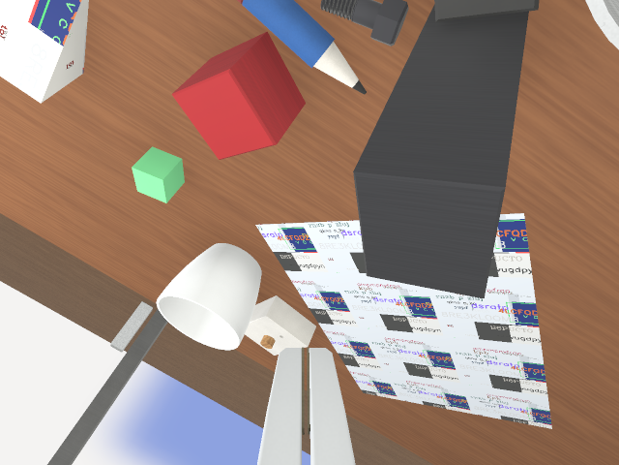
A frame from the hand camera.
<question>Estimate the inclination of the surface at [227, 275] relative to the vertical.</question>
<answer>about 10 degrees</answer>
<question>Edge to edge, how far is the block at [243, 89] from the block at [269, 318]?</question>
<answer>about 21.4 cm</answer>
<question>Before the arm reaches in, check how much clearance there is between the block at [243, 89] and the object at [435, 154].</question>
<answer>about 7.7 cm</answer>
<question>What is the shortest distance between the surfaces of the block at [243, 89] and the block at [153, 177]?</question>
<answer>about 8.7 cm</answer>
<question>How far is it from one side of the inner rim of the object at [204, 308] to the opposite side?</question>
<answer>about 7.9 cm</answer>
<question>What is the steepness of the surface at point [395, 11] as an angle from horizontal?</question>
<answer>about 60 degrees</answer>
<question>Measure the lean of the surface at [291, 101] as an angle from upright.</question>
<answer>about 0 degrees</answer>
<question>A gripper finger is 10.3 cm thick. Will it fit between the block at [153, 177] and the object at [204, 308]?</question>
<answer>no</answer>
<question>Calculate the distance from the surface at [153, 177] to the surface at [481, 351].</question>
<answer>about 31.6 cm</answer>
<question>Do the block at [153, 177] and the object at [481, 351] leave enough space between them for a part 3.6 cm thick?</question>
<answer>yes</answer>
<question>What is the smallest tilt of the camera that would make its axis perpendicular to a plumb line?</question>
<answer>about 38 degrees</answer>
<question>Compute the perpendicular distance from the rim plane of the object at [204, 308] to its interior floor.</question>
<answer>about 6.7 cm</answer>
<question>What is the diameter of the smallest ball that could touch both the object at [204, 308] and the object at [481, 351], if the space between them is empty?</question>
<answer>about 2.5 cm</answer>
